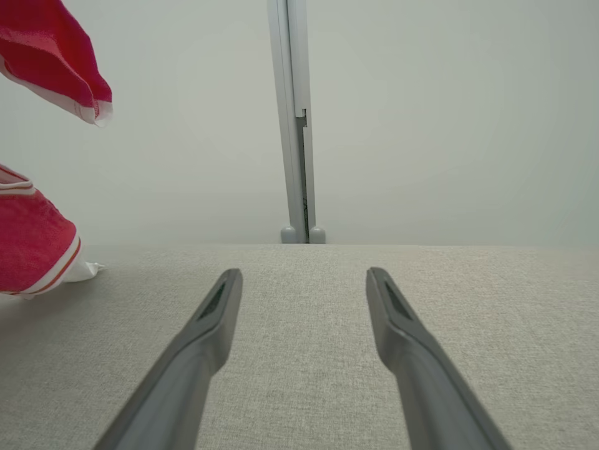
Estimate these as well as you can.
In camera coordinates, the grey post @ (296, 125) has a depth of 646 mm.
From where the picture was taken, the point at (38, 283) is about 271 mm away.
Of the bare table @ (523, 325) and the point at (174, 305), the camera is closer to the bare table @ (523, 325).
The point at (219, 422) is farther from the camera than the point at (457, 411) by 130 mm.
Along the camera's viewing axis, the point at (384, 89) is 587 mm out.
